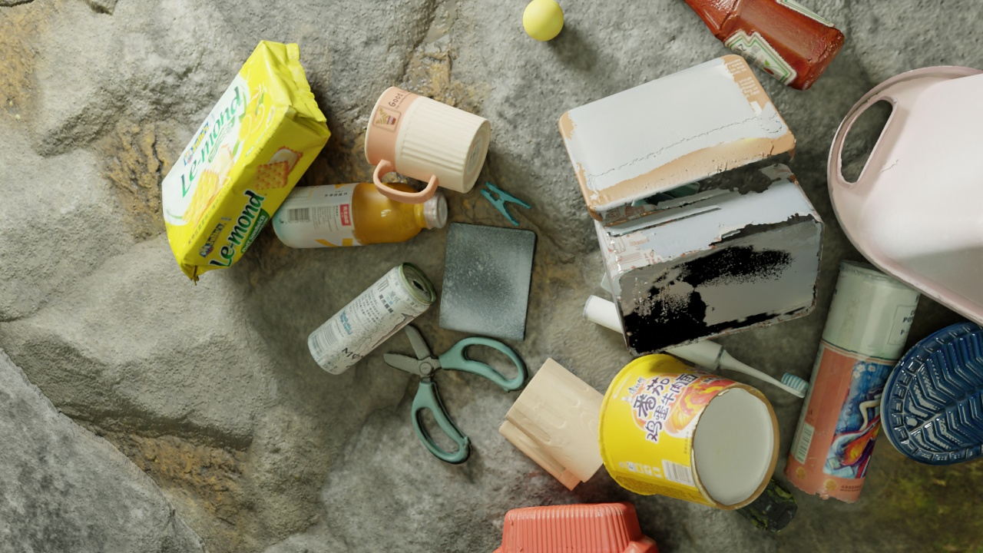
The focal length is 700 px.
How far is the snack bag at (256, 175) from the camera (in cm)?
75.7
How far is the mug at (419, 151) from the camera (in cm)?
71.4
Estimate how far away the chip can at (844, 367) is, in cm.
65.2
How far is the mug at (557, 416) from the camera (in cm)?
73.7
